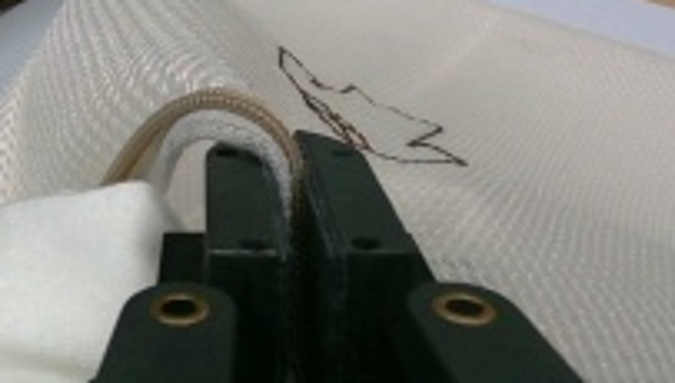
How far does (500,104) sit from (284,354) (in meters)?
0.24

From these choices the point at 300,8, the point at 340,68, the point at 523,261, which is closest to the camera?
the point at 523,261

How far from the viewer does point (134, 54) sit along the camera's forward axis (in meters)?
0.17

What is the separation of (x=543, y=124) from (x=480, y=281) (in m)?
0.09

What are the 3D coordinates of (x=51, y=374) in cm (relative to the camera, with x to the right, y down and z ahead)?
(-3.9, 2.5, 9.4)

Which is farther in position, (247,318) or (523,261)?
(523,261)

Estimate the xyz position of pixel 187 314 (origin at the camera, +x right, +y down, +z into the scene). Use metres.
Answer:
(-0.015, 0.012, 0.071)

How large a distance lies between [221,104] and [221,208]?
4.0 centimetres

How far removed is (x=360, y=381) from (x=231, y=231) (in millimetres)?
21

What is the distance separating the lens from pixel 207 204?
88 mm

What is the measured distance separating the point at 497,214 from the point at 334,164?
0.16 m

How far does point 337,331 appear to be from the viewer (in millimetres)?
80

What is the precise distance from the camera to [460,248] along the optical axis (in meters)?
0.24

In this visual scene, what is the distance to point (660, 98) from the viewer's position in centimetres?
31.5

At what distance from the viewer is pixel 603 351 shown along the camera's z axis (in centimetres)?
21.6

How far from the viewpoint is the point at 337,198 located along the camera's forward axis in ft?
0.30

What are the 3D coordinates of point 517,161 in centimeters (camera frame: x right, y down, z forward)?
(6.4, -1.1, 27.8)

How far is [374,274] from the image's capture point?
7.9 cm

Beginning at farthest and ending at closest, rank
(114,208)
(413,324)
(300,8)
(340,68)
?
(300,8), (340,68), (114,208), (413,324)

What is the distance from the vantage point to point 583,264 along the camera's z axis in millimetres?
241

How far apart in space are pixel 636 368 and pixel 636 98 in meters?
0.14

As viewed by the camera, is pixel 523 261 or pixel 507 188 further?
pixel 507 188
